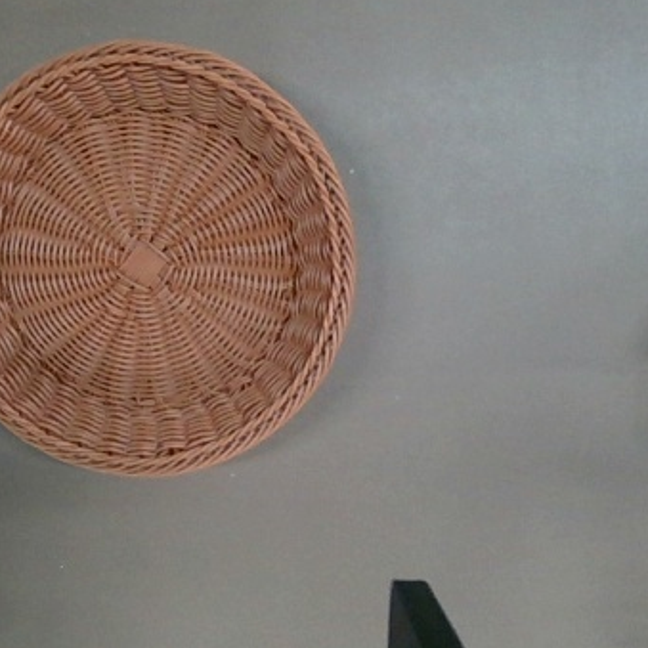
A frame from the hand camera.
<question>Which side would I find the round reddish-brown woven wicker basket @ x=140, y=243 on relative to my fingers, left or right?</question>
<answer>Hmm, left.</answer>
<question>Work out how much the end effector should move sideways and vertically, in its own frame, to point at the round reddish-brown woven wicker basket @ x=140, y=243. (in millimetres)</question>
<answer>You'd move 53 mm left and 68 mm up.</answer>
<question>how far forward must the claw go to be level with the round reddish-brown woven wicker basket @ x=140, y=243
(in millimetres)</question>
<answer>396 mm forward.</answer>
